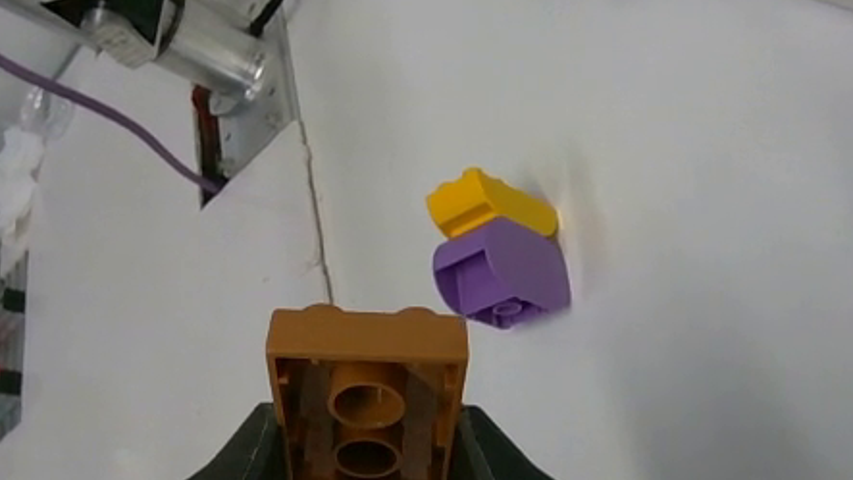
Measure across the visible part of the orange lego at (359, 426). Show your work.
Physical size ~ 3.1 cm
Endpoints: (279, 423), (454, 430)
Apparent size = sqrt((454 - 279)**2 + (430 - 423)**2) = 175 px
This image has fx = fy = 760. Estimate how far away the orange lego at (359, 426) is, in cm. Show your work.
Depth = focal length * physical size / apparent size = 760 * 3.1 / 175 = 13.5 cm
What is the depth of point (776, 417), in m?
0.28
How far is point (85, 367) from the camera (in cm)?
73.7
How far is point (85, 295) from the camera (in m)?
0.78
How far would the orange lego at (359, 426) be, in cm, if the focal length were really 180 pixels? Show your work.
Depth = focal length * physical size / apparent size = 180 * 3.1 / 175 = 3.2 cm
